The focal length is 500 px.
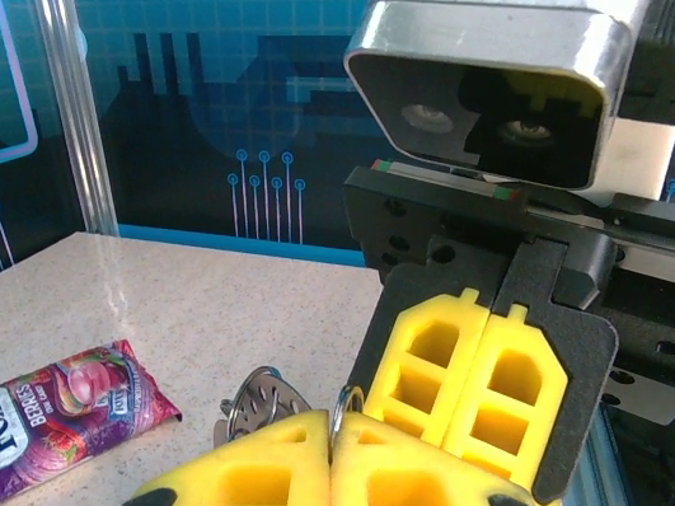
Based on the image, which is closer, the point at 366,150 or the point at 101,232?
the point at 366,150

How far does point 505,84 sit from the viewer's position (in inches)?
2.90

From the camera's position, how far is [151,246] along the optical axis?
2.469 feet

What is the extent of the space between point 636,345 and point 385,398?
7.3cm

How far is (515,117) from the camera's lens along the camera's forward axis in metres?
0.081

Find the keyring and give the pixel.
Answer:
[346,402]

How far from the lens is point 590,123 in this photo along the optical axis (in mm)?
75

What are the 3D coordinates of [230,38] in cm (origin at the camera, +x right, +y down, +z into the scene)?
(-14.8, -29.6, 68.1)

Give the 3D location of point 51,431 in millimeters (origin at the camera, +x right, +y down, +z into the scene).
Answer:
(-221, 138, 372)

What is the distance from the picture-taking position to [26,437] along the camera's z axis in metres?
0.364

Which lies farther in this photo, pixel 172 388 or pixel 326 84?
pixel 326 84

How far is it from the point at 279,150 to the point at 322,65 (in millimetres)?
136

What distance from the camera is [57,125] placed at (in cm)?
75.8

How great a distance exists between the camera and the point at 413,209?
0.433ft

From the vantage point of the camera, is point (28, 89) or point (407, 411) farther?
point (28, 89)

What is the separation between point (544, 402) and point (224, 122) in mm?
704

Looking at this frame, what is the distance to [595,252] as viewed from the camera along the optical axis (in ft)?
0.364

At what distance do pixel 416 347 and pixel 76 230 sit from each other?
0.835 metres
